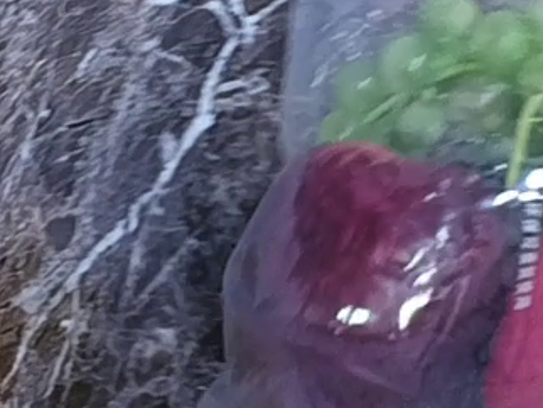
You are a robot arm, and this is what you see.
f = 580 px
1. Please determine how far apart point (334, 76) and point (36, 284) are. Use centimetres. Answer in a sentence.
It comes to 15.0 cm.
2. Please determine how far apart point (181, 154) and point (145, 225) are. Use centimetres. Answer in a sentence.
It comes to 3.1 cm.
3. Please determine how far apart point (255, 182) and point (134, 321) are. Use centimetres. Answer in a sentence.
It comes to 7.0 cm.
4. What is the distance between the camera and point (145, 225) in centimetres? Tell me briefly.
About 22.3 cm from the camera.
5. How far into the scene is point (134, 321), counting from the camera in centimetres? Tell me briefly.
Looks like 21.3 cm.
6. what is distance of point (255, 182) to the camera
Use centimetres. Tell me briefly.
Close to 21.2 cm.
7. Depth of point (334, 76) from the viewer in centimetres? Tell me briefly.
Around 20.8 cm.
